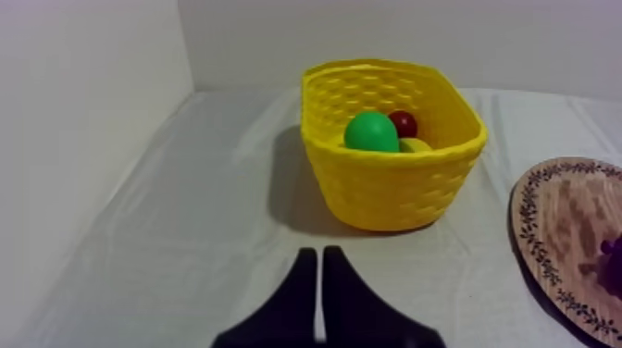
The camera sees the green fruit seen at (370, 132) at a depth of 41 cm.
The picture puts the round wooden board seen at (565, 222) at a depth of 34 cm.
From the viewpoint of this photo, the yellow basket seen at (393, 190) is 32 cm away.
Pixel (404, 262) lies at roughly 34 cm from the camera.
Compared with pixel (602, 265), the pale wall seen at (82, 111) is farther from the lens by 12 cm.
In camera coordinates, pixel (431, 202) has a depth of 34 cm.
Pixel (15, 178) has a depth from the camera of 29 cm.
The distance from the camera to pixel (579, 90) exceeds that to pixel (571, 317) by 37 cm.
